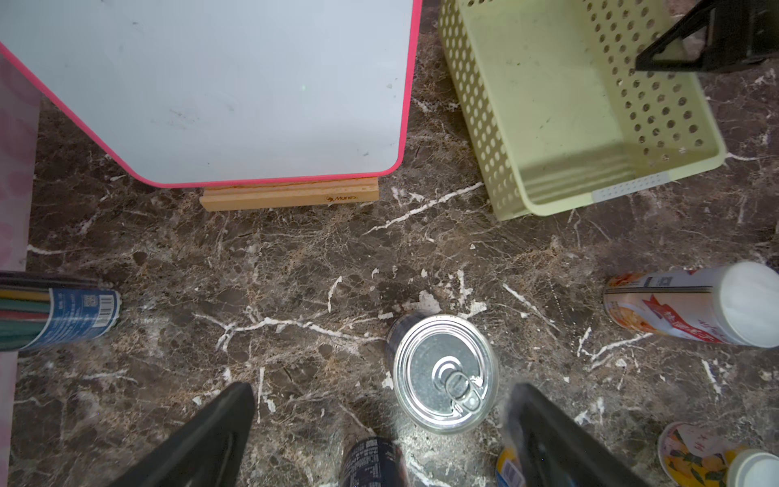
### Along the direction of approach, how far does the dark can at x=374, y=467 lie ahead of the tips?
Looks like 3 inches.

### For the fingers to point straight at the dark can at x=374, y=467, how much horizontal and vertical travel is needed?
That's 0 inches left and 8 inches down.

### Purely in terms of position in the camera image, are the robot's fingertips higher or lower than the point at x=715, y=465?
The robot's fingertips are higher in the camera image.

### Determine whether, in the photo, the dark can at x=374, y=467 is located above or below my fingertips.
The dark can at x=374, y=467 appears below the fingertips in the photo.

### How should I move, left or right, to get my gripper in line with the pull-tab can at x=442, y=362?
Pretty sure it's right.

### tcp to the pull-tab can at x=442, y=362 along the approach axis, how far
About 4 inches along the axis.

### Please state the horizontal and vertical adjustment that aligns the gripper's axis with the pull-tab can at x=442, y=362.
It's 2 inches right and 4 inches down.

